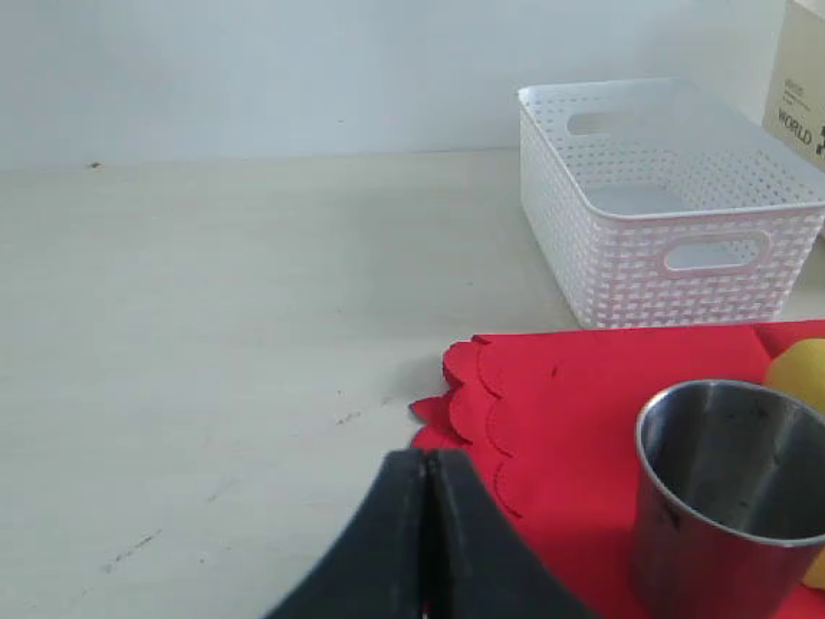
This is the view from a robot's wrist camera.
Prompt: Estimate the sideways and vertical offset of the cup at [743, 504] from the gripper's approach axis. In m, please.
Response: Right: 0.131m, down: 0.107m.

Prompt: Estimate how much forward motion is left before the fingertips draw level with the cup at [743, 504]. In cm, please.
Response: 14.9cm.

